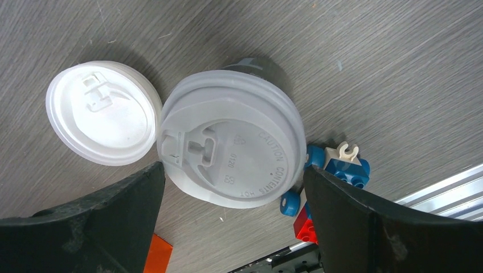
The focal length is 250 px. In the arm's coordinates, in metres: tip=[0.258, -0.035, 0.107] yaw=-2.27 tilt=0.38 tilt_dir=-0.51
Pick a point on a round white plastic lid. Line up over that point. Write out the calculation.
Round white plastic lid: at (103, 102)
Where the gripper would land: (233, 169)
Error right in the image ≈ -0.118 m
Error up in the image ≈ 0.014 m
Image right, in the arm's axes = (cos(yaw), sin(yaw)) = (cos(-2.27), sin(-2.27)) = (-0.644, -0.765)
Image up, in the arm's axes = (-sin(yaw), cos(yaw)) = (0.765, -0.644)
Move = error right × image right + error up × image up = -0.118 × (-0.644, -0.765) + 0.014 × (0.765, -0.644) = (0.087, 0.081) m
New position = tip + move = (0.258, -0.035) + (0.087, 0.081) = (0.345, 0.046) m
Length of the move = √(0.087² + 0.081²) = 0.119 m
Lined up already (within 0.02 m)? 0.119 ≥ 0.02, so no
